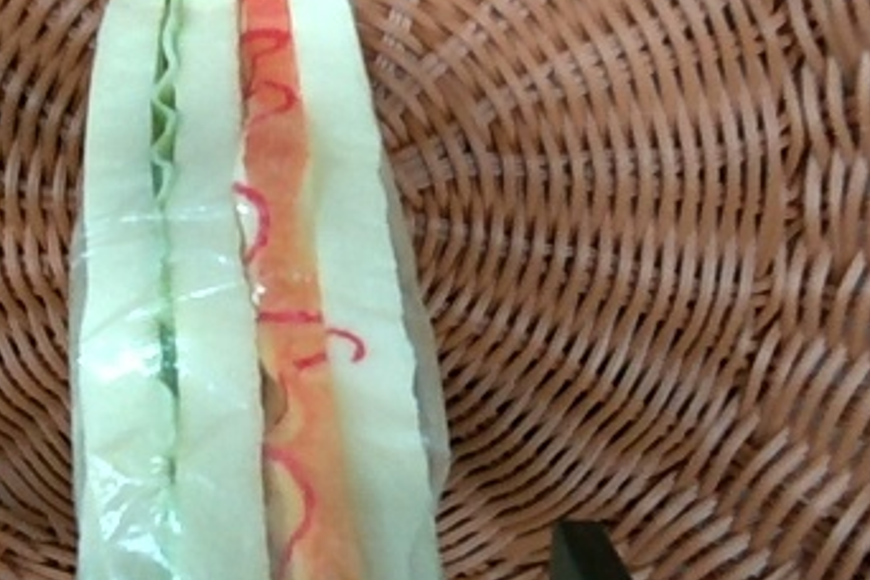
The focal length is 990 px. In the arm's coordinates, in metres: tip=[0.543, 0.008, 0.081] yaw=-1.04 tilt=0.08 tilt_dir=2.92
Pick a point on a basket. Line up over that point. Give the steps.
Basket: pixel (741, 54)
Where the gripper would land: (266, 535)
Offset right in the picture ~ 0.096 m
Offset up in the picture ~ 0.074 m
Picture right, in the arm's axes = (cos(yaw), sin(yaw)) = (cos(-1.04), sin(-1.04)) = (0.506, -0.862)
Picture up, in the arm's axes = (-sin(yaw), cos(yaw)) = (0.862, 0.506)
Move = offset right * picture right + offset up * picture up = 0.096 * (0.506, -0.862) + 0.074 * (0.862, 0.506) = (0.112, -0.045) m
Target = tip + move = (0.543, 0.008) + (0.112, -0.045) = (0.655, -0.037) m
Length of the move = sqrt(0.112**2 + (-0.045)**2) = 0.121 m
Already lined up (within 0.02 m)? 0.121 >= 0.02, so no
